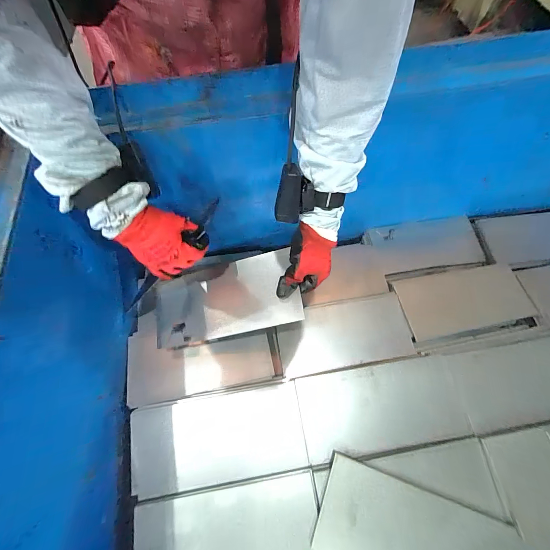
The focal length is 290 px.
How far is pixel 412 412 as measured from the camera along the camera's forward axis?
46.4 centimetres

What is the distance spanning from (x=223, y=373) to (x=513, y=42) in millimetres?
1277

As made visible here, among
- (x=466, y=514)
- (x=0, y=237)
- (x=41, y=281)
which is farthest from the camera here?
(x=466, y=514)

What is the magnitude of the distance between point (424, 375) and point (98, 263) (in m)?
0.581

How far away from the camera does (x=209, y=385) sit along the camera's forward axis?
0.503m

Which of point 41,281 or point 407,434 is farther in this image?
point 407,434

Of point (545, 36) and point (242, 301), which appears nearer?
point (242, 301)

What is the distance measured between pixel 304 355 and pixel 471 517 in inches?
12.70

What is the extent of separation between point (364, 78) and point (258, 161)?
23.3 cm

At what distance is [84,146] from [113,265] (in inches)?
11.04

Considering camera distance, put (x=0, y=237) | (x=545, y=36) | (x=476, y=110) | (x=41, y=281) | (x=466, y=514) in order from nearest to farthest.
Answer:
(x=0, y=237), (x=41, y=281), (x=466, y=514), (x=545, y=36), (x=476, y=110)

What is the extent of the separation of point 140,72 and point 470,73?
44.00 inches

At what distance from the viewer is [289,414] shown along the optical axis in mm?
464

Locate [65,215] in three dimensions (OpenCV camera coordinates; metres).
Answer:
(-0.305, -0.086, 0.417)

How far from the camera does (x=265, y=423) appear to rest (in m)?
0.464

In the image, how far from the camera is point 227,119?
1.354ft

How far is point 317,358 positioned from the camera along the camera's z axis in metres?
0.545

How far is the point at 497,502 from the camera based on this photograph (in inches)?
16.04

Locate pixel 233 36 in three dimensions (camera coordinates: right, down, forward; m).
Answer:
(-0.055, -0.315, 0.379)

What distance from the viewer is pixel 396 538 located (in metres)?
0.388

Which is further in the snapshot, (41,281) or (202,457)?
(202,457)

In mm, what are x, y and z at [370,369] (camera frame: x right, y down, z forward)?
(164, 161, 490)

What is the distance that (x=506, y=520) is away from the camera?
399 mm
